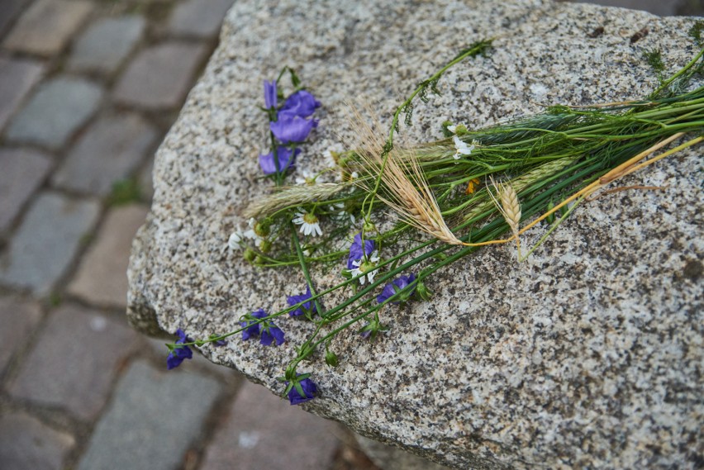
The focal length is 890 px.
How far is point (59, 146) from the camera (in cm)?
111.5
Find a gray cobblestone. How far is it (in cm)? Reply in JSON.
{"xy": [74, 362], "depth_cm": 95.9}
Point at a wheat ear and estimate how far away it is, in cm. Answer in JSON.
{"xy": [401, 183], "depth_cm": 57.3}
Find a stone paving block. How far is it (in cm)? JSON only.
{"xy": [149, 420], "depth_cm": 90.6}
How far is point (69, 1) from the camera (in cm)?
128.2
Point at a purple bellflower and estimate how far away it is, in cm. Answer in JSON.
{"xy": [292, 127], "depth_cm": 65.0}
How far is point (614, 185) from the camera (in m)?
0.57
